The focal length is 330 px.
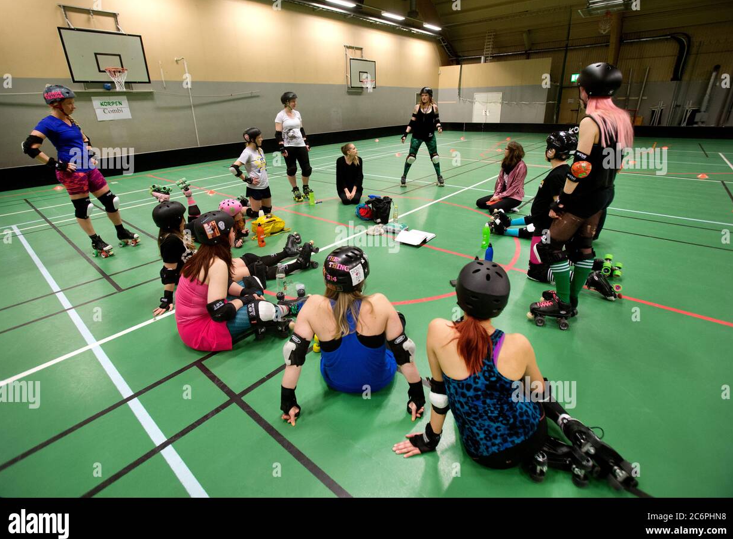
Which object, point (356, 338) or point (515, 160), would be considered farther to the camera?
point (515, 160)

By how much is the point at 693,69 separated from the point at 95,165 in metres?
23.7

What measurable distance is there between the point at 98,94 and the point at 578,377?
13846 mm

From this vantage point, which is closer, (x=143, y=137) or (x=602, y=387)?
(x=602, y=387)

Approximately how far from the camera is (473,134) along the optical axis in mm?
19968

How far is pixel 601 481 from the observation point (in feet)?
5.96

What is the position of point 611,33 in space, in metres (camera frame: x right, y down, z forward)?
(12.38, -11.95, 16.74)

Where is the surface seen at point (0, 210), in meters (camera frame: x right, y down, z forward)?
(-8.26, -1.34, 7.57)

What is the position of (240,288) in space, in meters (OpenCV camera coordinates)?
(-1.17, 0.17, 3.12)

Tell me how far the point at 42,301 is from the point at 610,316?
20.1 ft

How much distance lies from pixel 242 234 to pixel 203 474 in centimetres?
389

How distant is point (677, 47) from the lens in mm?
15768

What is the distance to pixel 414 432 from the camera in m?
2.13

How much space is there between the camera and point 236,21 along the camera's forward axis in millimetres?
12600

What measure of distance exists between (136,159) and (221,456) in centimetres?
1239

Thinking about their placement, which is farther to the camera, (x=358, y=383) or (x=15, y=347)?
(x=15, y=347)

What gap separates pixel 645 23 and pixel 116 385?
24.0 meters

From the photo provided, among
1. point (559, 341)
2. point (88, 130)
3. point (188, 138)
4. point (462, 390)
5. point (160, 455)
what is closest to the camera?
point (462, 390)

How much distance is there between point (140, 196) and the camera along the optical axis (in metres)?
8.17

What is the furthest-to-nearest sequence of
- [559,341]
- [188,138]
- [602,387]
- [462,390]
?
[188,138] → [559,341] → [602,387] → [462,390]

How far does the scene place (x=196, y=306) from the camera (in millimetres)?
2780

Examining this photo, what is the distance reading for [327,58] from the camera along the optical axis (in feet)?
52.1

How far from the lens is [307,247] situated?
14.0 ft
